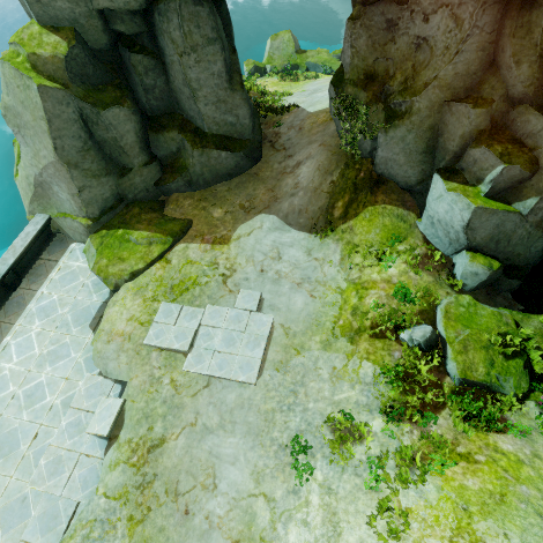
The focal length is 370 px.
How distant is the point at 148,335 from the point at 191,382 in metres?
2.25

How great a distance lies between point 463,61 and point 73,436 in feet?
52.3

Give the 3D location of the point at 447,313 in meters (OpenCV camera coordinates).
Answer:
(5.19, 1.23, 10.70)

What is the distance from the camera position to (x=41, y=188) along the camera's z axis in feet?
51.6

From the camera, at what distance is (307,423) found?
1049 centimetres

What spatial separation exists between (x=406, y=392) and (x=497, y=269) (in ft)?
15.0

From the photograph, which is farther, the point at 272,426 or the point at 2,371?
the point at 2,371

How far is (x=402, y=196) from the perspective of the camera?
12702mm

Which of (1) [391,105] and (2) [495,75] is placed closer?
(2) [495,75]

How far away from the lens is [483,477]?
25.2 feet

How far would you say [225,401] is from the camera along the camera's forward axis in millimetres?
11192

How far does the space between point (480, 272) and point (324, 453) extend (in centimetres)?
698

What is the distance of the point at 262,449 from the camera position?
10284 mm

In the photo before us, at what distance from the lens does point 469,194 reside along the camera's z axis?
10.4 m

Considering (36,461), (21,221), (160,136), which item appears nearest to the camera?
(36,461)

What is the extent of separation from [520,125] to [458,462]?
8.81 meters

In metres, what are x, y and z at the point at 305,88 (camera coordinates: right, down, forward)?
(2.44, -12.86, 25.59)

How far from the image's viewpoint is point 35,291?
594 inches

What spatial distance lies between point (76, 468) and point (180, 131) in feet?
42.2

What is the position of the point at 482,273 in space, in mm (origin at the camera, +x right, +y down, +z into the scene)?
(6402, 43, 10982)

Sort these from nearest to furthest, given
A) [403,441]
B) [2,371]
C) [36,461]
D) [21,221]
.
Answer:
[403,441]
[36,461]
[2,371]
[21,221]

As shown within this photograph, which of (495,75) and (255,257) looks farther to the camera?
(255,257)

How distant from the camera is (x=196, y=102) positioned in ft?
49.2
